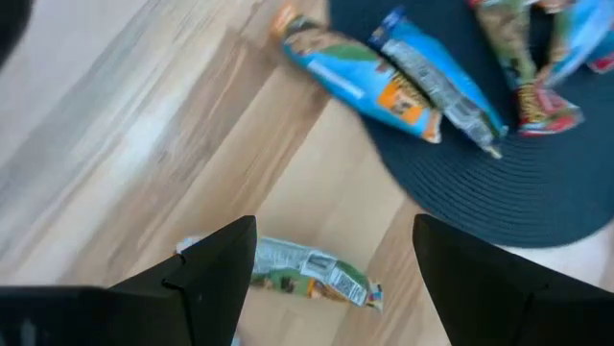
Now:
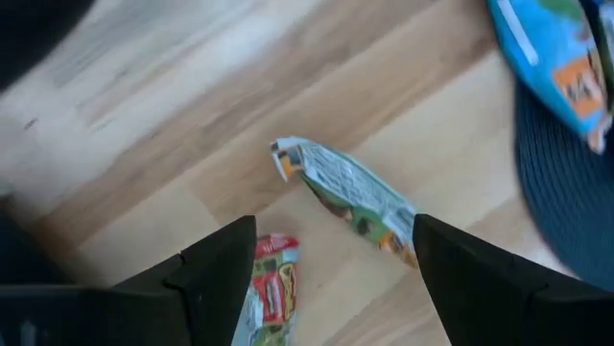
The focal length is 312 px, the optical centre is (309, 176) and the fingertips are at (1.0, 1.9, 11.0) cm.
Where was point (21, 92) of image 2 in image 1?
out of view
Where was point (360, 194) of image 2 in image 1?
[271, 259]
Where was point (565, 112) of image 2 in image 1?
[401, 123]
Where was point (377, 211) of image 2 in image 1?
[292, 267]
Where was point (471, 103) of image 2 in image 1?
[331, 143]
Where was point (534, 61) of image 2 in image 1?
[359, 96]
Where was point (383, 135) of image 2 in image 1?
[271, 201]
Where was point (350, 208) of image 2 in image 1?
[267, 276]
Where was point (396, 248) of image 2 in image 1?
[323, 291]
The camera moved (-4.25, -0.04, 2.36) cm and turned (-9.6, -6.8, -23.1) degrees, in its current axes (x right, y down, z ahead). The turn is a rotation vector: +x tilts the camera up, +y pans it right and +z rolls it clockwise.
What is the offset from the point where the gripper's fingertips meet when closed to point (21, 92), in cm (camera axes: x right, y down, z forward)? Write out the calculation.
Same point in image 1: out of view, so can't triangulate
Estimated depth: about 15.9 cm
Right of the camera: about -14.9 cm
Down from the camera: about -4.3 cm
Offset = (right, down, depth) - fingertips = (-14.9, -4.3, 15.9) - (1.0, 1.9, 11.0) = (-15.9, -6.2, 4.9) cm
If I closed now, would that point be between the fingertips? no
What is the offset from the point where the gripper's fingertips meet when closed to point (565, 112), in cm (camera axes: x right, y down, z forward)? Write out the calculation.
Same point in image 1: (401, 123)
Lens distortion: small
Without the rotation = (401, 123) rotated by (9.6, 6.8, 23.1) degrees = (472, 117)
Disparity in x = 472 - 565 = -93 px
Pixels from centre = 472 - 309 = 163 px
Depth = (focal length * move right - pixels from centre * move ahead) / disparity = (312 * (-4.25) - 163 * 2.36) / (-93) = (-1326 - 384.68) / (-93) = -1710.68 / (-93) = 18.4 cm
Right of the camera: about 15.3 cm
Down from the camera: about -3.8 cm
Offset = (right, down, depth) - fingertips = (15.3, -3.8, 18.4) - (1.0, 1.9, 11.0) = (14.3, -5.7, 7.4) cm
If I closed now, would that point be between the fingertips? no
